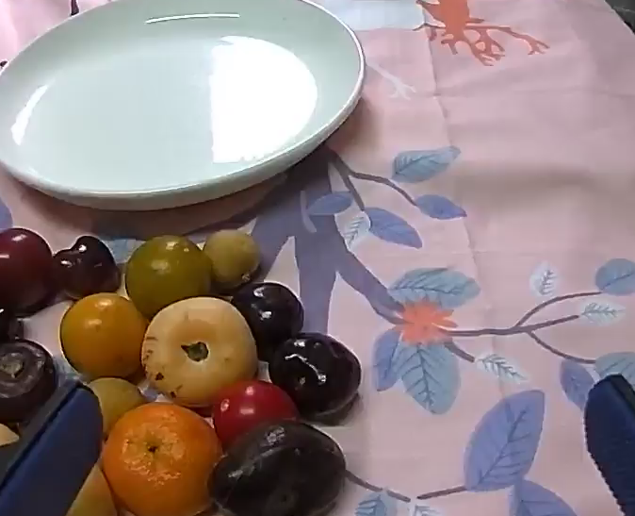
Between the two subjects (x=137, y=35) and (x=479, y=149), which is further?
(x=137, y=35)

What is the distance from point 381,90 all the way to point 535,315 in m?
0.20

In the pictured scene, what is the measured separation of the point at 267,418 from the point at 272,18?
0.33 m

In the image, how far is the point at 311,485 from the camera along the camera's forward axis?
0.611 feet

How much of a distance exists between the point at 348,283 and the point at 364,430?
0.08 metres

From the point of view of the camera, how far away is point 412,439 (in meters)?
0.22

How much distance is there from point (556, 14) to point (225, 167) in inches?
13.21

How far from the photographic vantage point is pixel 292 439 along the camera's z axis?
0.18 m

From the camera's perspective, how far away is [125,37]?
418 millimetres

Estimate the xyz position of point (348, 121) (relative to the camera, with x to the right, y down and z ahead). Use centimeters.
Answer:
(1.9, -8.6, 35.8)

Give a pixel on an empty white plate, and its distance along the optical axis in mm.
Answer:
[176, 93], 376 mm

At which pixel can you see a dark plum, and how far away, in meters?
[277, 475], 0.179 meters

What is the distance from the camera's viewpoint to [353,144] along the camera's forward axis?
342 mm

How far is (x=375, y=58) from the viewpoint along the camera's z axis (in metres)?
0.41

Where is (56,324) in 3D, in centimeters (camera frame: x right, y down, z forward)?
(-12.6, 3.4, 25.9)

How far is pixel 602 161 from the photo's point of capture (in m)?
0.32

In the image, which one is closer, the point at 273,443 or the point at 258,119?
the point at 273,443

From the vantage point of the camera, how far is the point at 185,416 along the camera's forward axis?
0.20 metres

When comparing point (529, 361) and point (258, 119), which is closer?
point (529, 361)
